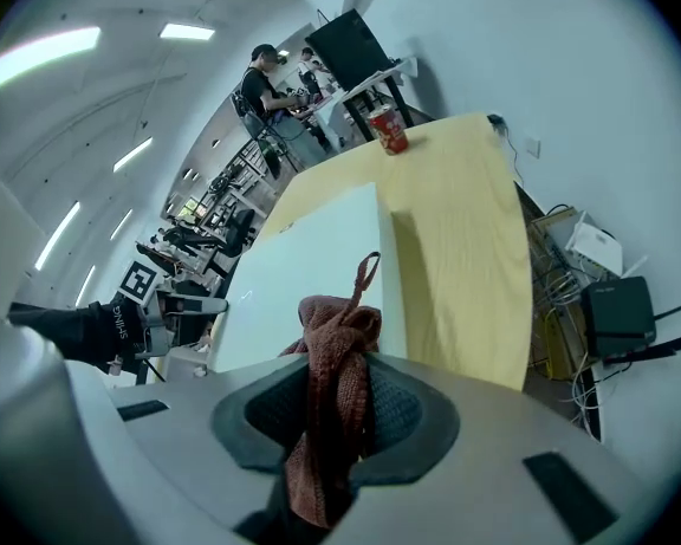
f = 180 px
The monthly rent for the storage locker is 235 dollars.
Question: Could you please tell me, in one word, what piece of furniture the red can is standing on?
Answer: Table

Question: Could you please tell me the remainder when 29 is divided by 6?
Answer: The remainder is 5

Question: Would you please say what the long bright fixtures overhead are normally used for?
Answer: Lighting the room

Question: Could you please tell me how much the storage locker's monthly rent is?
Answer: The storage locker's monthly rent is 235 dollars.

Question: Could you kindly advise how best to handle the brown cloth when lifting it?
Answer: Grip firmly and lift slowly

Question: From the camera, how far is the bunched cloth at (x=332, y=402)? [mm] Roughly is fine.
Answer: about 83 mm

